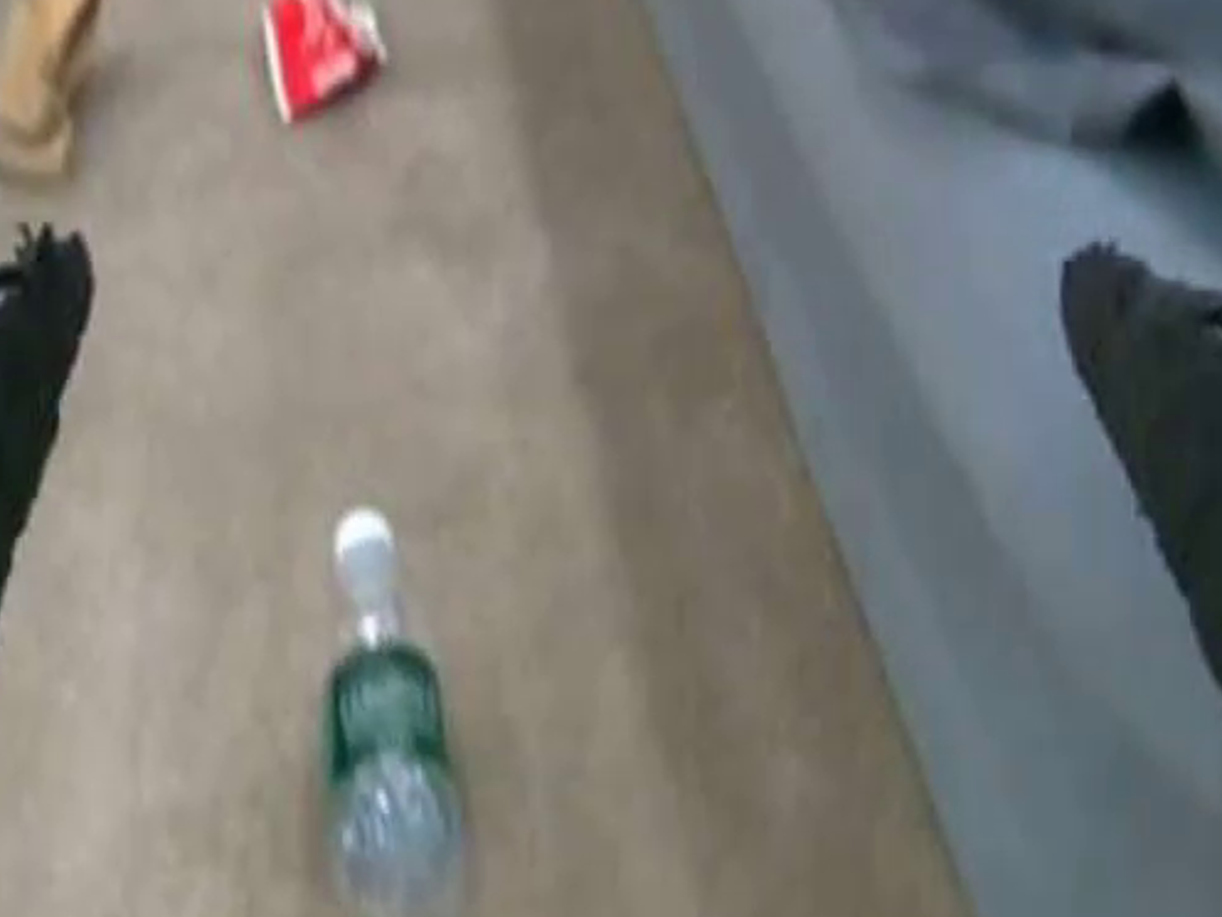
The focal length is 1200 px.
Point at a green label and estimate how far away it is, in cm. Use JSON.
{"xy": [388, 738], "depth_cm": 53.5}
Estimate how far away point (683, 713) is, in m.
0.61
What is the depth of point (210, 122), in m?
1.04
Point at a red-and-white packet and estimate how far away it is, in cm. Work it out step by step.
Location: (321, 40)
Opposite edges: (268, 57), (375, 21)
Size in pixels = √((375 − 268)² + (57 − 21)²) = 113 px
True size ≈ 10.0 cm
Distance = focal length × true size / size in pixels = 1200 × 10.0 / 113 = 106.2 cm
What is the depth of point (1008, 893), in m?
0.48
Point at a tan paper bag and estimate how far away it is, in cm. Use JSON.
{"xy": [48, 60], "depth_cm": 99.4}
